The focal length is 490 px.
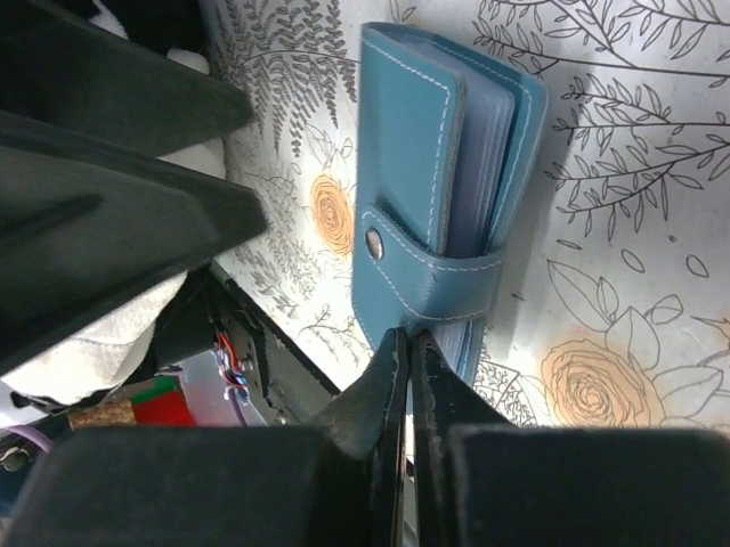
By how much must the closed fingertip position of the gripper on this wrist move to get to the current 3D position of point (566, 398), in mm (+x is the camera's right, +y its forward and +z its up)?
(50, 3, -20)

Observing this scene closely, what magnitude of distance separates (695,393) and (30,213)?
0.158 meters

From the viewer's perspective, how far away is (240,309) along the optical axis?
0.410m

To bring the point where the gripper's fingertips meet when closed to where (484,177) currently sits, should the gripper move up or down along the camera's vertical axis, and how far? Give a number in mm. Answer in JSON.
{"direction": "up", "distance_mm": 43}

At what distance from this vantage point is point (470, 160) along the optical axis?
4.40 inches

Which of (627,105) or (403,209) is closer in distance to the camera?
(627,105)

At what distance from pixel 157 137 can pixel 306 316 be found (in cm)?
14.3

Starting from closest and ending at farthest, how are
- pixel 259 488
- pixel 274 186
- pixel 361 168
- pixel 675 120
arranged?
pixel 259 488, pixel 675 120, pixel 361 168, pixel 274 186

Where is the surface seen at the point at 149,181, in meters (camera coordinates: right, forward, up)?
(-0.046, 0.111, 0.020)

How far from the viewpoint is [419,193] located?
0.122 m

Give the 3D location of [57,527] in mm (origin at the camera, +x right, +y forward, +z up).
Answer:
(-18, 31, -15)

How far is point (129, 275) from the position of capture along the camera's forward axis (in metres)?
0.122

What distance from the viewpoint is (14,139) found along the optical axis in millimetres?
100

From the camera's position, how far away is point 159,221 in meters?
0.117

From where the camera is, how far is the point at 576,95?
0.390 feet

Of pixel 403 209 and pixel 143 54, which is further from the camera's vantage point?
pixel 143 54

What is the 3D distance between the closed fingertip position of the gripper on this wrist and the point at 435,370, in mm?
44

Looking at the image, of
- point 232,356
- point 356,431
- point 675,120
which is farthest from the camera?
point 232,356

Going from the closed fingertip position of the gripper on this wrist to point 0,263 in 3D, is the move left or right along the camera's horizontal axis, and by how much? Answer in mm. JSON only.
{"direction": "left", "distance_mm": 89}

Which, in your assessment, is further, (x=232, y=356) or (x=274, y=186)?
(x=232, y=356)

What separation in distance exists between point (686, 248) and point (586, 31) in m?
0.056

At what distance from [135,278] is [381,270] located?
0.065 m

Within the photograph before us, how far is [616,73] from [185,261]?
0.364 feet

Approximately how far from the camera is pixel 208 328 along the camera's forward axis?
0.448 m

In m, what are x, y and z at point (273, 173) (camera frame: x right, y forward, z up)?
(-0.051, 0.284, 0.056)

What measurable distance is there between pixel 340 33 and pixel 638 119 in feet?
0.410

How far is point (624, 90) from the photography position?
0.109 metres
